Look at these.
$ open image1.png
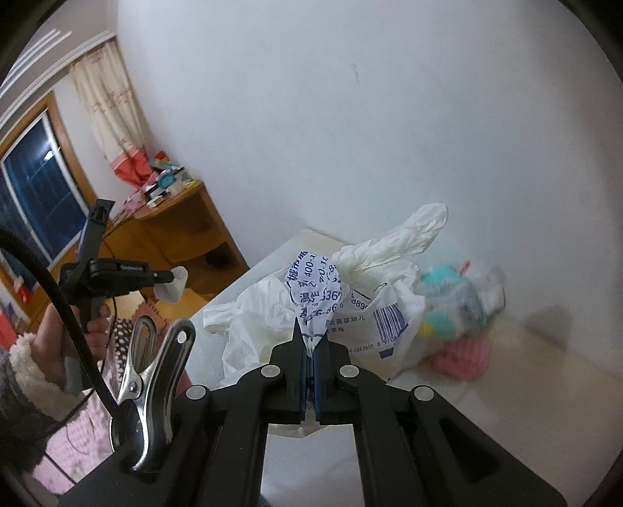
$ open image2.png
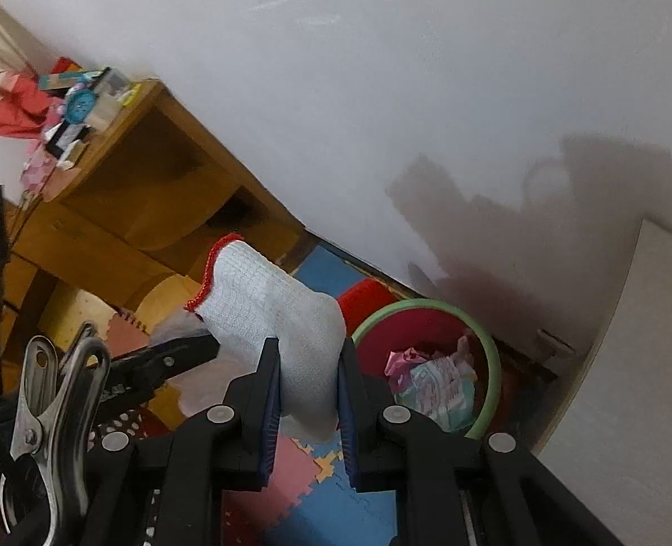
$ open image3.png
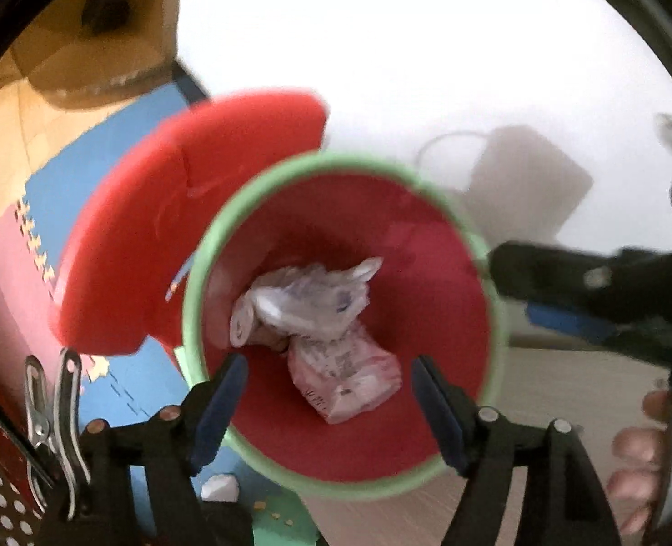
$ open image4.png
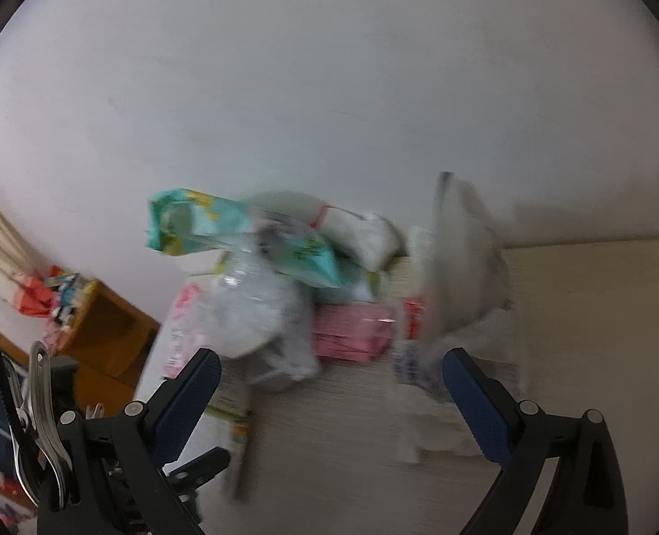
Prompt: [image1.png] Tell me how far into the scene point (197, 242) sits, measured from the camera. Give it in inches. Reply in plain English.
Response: Around 56.5 inches.

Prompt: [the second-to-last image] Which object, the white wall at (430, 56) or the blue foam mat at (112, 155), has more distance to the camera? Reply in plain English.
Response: The blue foam mat, it's more distant.

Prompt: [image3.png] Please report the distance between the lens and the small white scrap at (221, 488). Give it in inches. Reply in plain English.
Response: Roughly 19.9 inches from the viewpoint.

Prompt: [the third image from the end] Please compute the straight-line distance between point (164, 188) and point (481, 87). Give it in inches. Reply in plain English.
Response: Just about 43.3 inches.

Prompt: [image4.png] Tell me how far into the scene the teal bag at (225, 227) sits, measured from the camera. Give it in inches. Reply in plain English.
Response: 7.3 inches or so.

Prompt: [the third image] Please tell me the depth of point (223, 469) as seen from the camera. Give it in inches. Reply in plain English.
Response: Point (223, 469) sits about 21.5 inches away.

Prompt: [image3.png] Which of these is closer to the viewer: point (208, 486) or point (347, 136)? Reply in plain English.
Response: Point (347, 136) is the nearer one.

